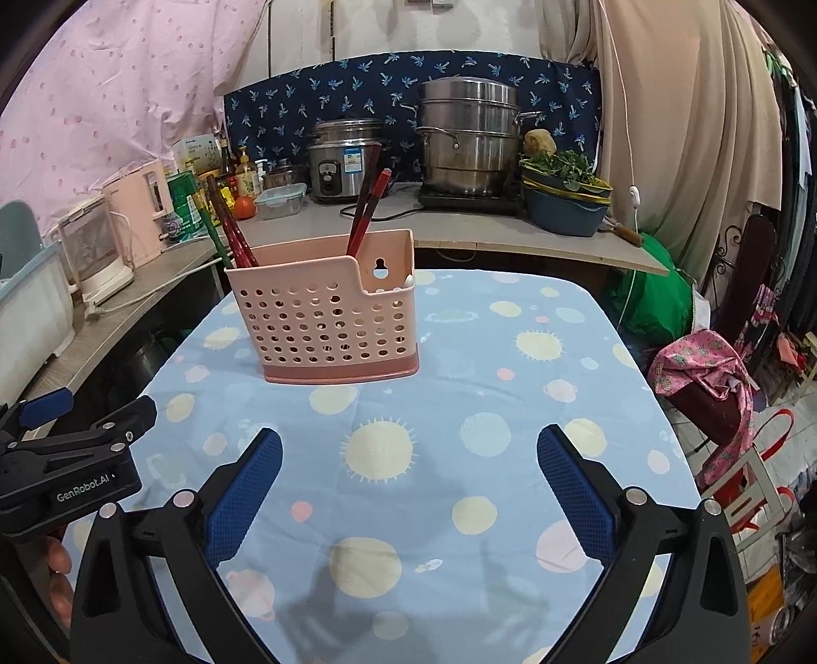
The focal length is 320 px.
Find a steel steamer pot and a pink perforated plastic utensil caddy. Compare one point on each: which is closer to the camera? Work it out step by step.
Steel steamer pot: at (466, 118), depth ≈ 61.3 cm
Pink perforated plastic utensil caddy: at (319, 321), depth ≈ 29.9 cm
Depths: 29.9 < 61.3
Closer: pink perforated plastic utensil caddy
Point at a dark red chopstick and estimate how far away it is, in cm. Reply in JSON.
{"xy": [384, 176], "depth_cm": 21.9}
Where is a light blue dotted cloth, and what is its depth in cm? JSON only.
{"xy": [409, 533], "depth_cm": 21.1}
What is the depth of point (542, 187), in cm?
61.7
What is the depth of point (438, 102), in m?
0.61
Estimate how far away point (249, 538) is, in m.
0.20
